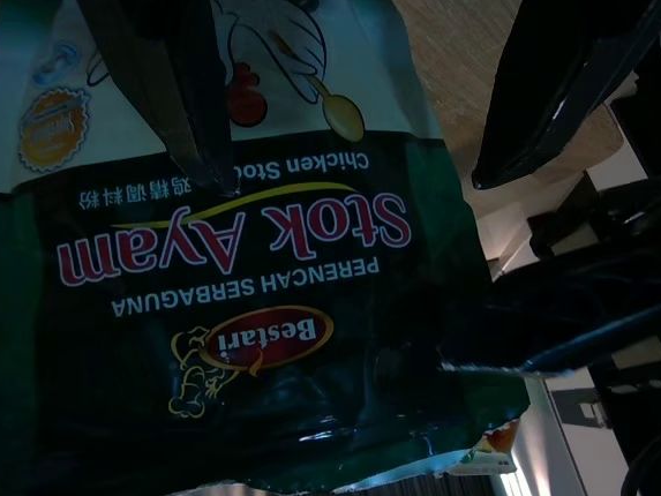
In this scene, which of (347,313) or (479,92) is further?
(479,92)

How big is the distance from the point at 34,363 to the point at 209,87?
0.077 meters

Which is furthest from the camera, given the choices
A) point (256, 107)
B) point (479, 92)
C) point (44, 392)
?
point (479, 92)

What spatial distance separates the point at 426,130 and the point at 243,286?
74mm

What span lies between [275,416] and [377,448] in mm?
26

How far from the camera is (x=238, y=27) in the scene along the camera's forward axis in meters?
0.136

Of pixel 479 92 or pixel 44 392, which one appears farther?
pixel 479 92

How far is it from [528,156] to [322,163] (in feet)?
0.183

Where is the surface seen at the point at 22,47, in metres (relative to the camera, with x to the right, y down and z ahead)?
(-0.092, -0.060, 0.134)

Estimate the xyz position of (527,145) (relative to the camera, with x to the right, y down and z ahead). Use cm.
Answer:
(3.7, -1.9, 8.7)

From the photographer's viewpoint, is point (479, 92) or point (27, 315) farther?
point (479, 92)

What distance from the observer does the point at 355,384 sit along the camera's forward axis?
112 mm

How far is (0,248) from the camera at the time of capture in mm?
115

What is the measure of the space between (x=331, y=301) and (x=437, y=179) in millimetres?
51

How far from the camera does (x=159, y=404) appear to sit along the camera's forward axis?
105mm

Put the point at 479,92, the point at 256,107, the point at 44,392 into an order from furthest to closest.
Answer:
the point at 479,92 → the point at 256,107 → the point at 44,392

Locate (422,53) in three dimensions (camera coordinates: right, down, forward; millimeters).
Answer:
(50, -104, 248)

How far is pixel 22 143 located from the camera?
12.4cm

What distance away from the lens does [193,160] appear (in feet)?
0.297

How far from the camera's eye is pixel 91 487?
0.324 ft

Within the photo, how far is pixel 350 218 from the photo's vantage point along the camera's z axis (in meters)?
0.124

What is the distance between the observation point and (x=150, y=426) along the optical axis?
0.104 meters

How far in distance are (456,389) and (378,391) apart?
19mm
